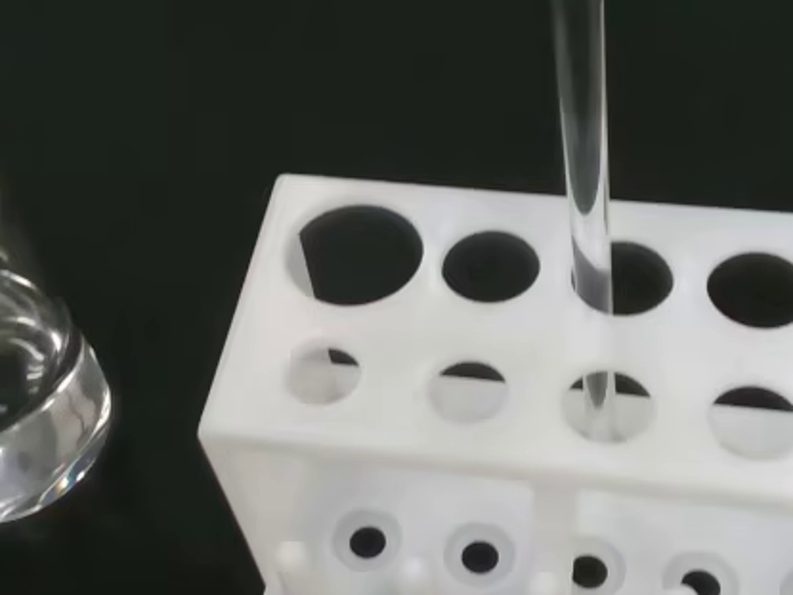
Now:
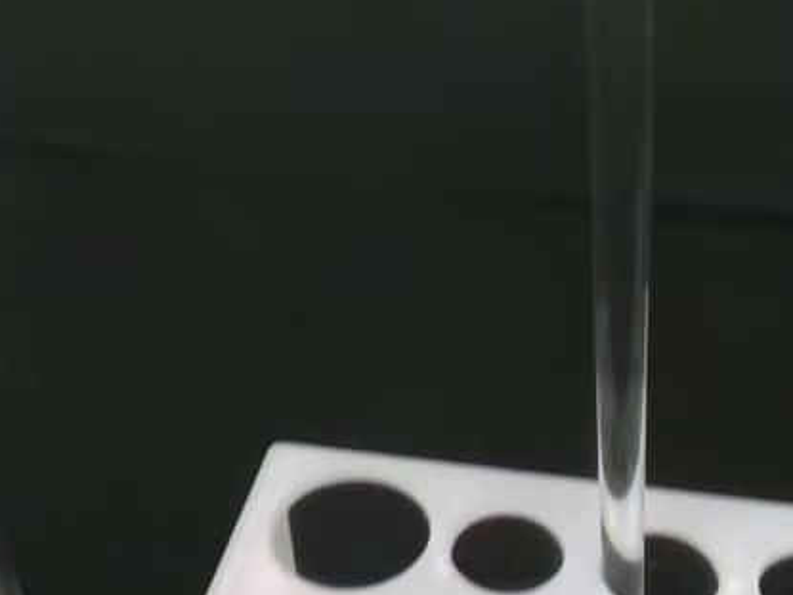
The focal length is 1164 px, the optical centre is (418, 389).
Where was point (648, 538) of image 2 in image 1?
[615, 246]
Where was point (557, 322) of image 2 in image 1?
[544, 9]
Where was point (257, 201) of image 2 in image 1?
out of view
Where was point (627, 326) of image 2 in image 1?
[587, 74]
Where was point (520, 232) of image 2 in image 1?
out of view
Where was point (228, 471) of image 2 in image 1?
[236, 180]
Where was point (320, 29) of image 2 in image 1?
out of view
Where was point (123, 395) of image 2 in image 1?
[128, 107]
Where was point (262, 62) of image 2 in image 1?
out of view
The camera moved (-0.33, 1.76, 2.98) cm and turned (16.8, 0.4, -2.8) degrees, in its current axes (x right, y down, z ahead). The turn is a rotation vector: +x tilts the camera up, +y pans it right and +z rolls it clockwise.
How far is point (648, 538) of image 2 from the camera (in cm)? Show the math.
Same point in image 1: (615, 246)
Lens distortion: small
Without the rotation = (615, 246) rotated by (-16.8, -0.4, 2.8) degrees = (607, 600)
Disparity in y = 600 - 538 = 62 px
Pixels from centre = 600 - 389 = 211 px
Depth = (focal length × move down - pixels from centre × move ahead) / disparity = (1164 × 1.76 - 211 × 2.98) / 62 = (2048.64 - 628.78) / 62 = 1419.86 / 62 = 22.9 cm
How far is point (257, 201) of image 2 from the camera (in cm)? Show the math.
Same point in image 1: out of view, so can't triangulate
Estimated depth ≈ 48.3 cm
